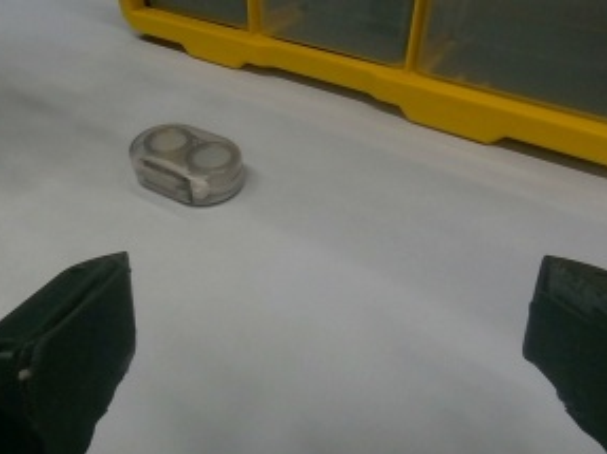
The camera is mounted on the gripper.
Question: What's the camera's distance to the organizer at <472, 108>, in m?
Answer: 0.258

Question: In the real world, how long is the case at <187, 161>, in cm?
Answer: 6.4

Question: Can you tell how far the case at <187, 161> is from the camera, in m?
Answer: 0.234

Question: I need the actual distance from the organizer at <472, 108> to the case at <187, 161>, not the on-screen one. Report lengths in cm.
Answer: 16.1

